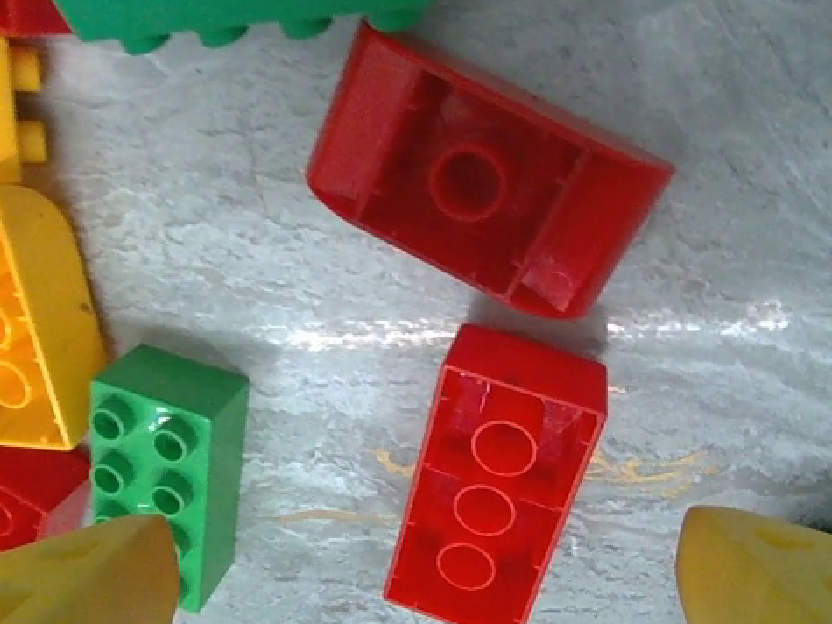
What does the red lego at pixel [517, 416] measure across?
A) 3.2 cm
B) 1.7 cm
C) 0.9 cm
A

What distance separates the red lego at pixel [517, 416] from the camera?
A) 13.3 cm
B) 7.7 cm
A

